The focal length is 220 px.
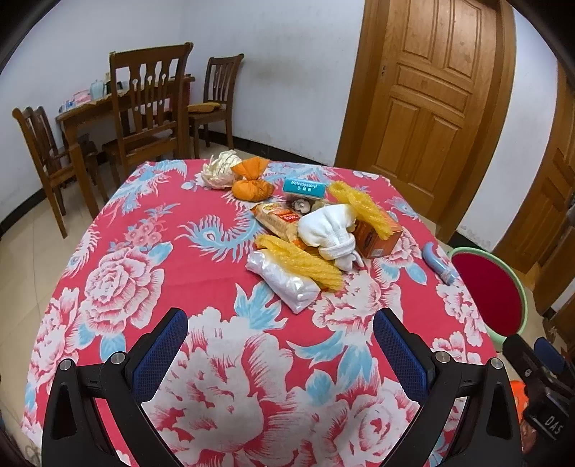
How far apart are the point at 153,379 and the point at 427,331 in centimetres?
25.1

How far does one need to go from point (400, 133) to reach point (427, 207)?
0.584 meters

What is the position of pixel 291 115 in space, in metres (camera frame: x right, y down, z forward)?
(0.066, -0.979, 1.460)

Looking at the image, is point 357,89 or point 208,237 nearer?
point 208,237

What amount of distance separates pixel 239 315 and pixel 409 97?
5.385 feet

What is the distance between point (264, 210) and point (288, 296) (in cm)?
12.6

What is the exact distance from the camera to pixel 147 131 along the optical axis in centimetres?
82.2

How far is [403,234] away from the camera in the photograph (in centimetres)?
31.7

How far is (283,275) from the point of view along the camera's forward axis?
195mm

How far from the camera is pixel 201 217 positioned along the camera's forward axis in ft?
0.948

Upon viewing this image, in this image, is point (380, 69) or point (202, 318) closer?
point (202, 318)

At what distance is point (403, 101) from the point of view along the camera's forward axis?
1109 millimetres

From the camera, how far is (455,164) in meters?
1.112

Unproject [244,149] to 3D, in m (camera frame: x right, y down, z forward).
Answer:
(-0.355, -0.881, 1.884)

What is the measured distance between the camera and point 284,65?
1227 millimetres

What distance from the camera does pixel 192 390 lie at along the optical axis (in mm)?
137

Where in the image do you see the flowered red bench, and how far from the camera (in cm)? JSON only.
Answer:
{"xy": [151, 252], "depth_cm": 23.3}

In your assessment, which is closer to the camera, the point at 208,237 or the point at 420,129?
the point at 208,237

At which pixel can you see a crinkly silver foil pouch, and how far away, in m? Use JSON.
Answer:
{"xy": [282, 278], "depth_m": 0.194}
